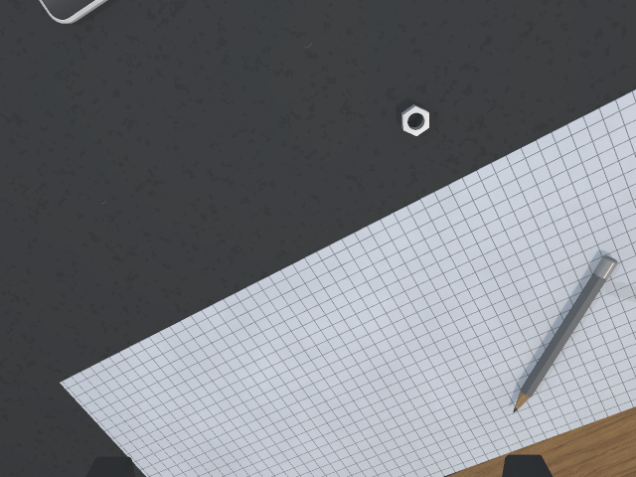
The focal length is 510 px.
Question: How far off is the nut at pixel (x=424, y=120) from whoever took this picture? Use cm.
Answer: 31

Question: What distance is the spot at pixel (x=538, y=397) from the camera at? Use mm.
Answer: 400

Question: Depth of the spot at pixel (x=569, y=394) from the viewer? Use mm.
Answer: 397

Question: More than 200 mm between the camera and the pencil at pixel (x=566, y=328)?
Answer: Yep.

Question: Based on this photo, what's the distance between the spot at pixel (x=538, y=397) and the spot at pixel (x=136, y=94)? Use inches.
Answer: 15

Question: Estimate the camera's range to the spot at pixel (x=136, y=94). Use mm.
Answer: 324

